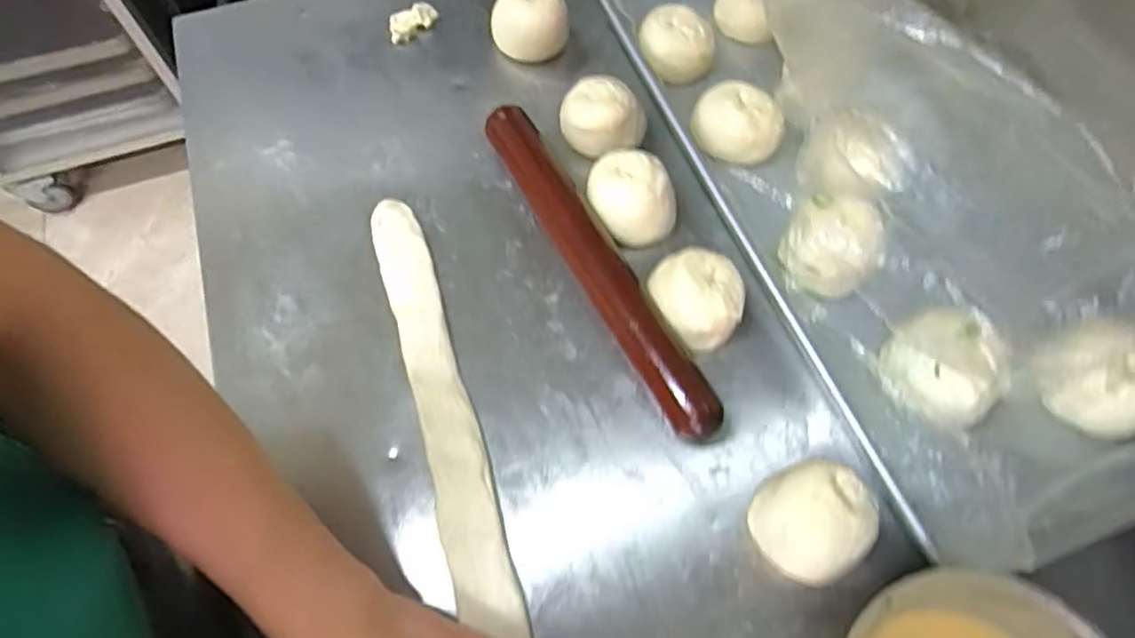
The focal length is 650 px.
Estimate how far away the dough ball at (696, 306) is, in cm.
49.7
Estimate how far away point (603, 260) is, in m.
0.51
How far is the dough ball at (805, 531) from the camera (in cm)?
42.5
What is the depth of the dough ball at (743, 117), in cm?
57.6
